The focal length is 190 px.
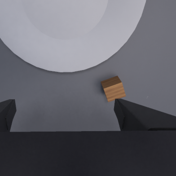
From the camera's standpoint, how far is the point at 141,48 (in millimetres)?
250

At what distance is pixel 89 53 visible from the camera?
0.231 m

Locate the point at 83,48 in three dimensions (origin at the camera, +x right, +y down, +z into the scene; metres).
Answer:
(-0.006, -0.048, 0.230)

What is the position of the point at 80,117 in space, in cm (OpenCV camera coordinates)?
(-1.2, 4.3, 28.5)

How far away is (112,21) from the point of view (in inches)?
8.70

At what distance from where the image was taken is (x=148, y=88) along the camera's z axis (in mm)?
277

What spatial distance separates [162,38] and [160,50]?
0.015 meters

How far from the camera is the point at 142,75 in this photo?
26.7 cm

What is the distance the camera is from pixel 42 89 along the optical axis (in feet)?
0.846

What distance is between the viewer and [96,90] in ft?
0.882

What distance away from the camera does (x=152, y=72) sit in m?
0.267

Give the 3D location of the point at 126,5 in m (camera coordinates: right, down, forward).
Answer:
(0.041, -0.090, 0.213)

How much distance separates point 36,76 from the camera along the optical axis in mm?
249
